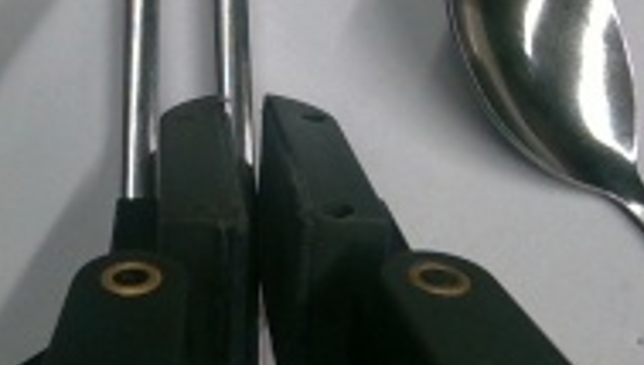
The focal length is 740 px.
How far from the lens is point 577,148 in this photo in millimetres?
125

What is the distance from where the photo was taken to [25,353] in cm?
9.8

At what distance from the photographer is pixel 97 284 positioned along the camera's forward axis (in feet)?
0.217

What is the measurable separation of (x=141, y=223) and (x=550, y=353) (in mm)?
43

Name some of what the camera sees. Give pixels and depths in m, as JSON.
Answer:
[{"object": "steel spoon", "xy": [543, 39], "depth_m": 0.118}]

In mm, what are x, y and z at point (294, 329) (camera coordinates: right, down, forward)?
(-3, 15, 80)

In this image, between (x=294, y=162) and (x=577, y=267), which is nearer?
(x=294, y=162)

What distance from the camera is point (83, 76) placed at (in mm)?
114

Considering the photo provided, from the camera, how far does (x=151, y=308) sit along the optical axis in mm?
64

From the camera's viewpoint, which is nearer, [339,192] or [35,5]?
[339,192]

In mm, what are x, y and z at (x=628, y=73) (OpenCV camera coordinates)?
(48, -18, 130)

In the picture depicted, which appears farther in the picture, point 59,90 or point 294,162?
point 59,90

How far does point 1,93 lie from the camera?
0.110 meters

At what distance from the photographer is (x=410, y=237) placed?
0.119 m

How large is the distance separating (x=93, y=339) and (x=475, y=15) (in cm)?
8.0

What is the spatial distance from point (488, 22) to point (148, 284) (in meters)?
0.072

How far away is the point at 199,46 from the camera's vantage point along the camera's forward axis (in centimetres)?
12.2
